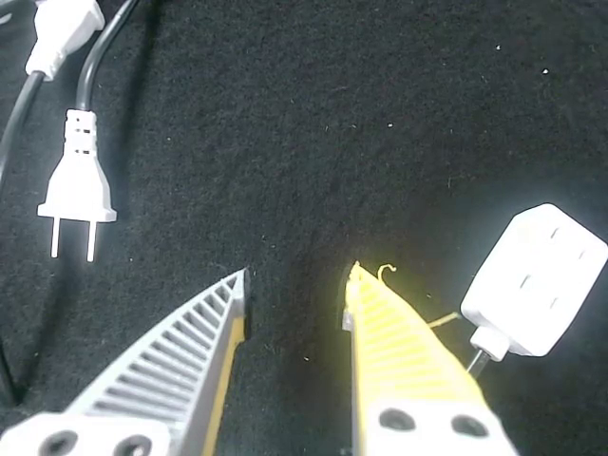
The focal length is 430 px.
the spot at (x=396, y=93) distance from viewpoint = 18.0 cm
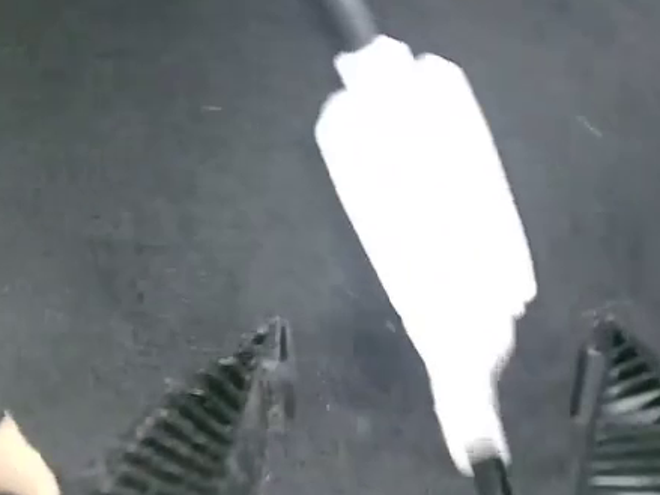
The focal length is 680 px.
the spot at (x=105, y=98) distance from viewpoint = 15.1 cm
